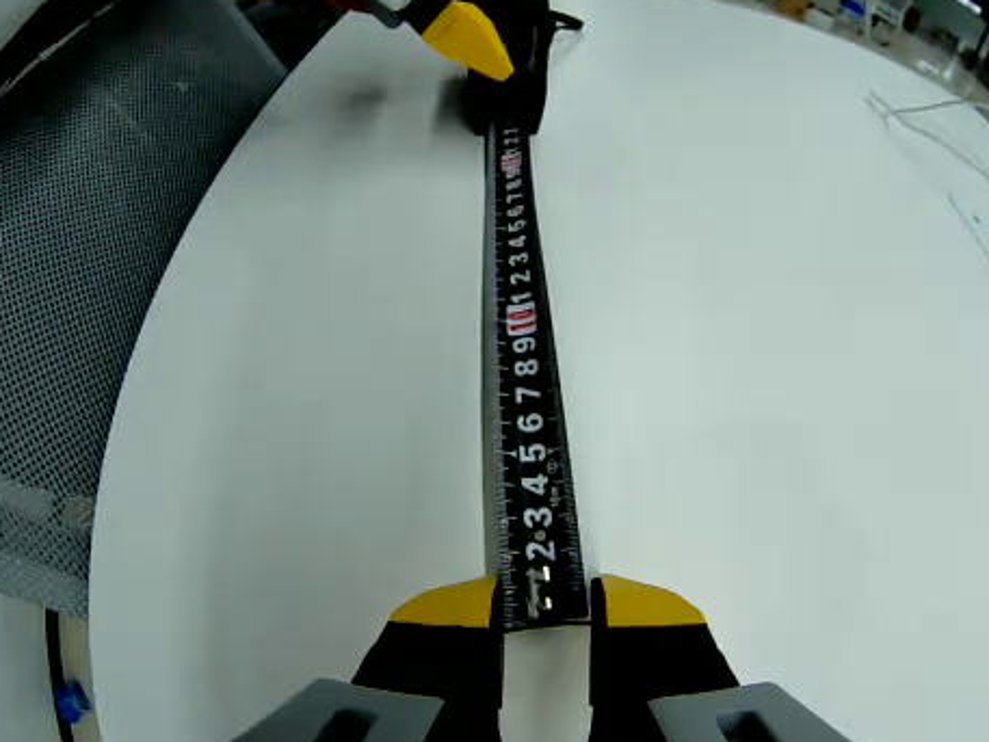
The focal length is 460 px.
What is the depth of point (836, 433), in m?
0.15
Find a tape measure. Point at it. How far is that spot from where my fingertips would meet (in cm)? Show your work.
Where the fingertips would meet: pixel (562, 559), depth ≈ 12.5 cm
Tape measure: pixel (539, 574), depth ≈ 12.0 cm
Forward = object depth − fingertip depth = 12.0 − 12.5 = -0.5 cm
Right of the fingertips ≈ -0.7 cm
Down from the fingertips ≈ 0.2 cm
Total distance = √(forward² + right² + down²) = √((-0.5)² + (-0.7)² + 0.2²) = 0.9 cm
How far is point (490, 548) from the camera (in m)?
0.13
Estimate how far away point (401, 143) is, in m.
0.24
